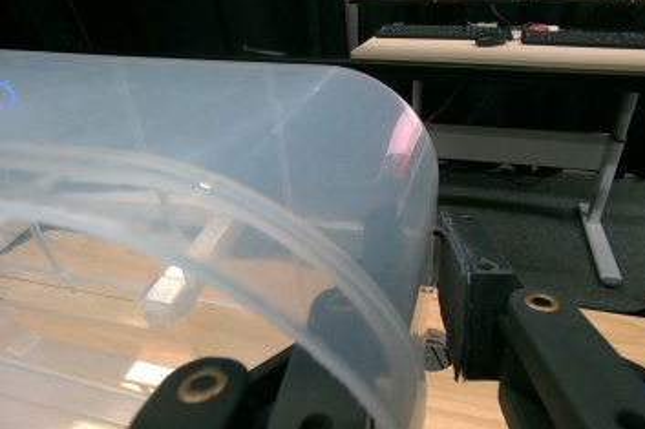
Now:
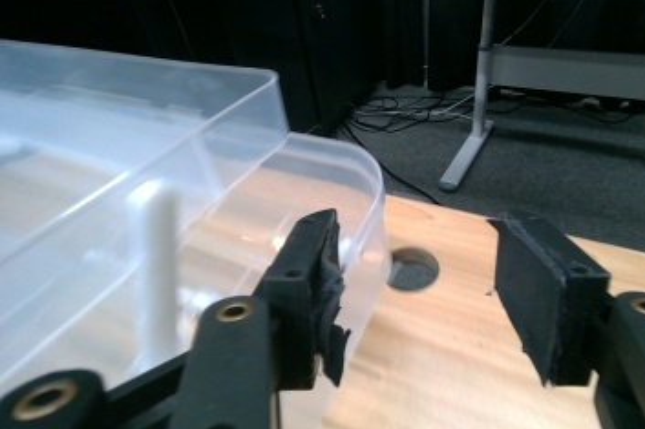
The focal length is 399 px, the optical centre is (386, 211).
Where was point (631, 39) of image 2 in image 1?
[532, 116]
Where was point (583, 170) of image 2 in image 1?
[510, 229]
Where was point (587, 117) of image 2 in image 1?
[505, 181]
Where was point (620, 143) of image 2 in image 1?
[536, 203]
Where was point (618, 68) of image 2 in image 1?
[528, 141]
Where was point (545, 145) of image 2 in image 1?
[474, 208]
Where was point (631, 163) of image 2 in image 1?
[548, 220]
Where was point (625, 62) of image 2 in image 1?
[533, 137]
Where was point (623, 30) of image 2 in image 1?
[526, 108]
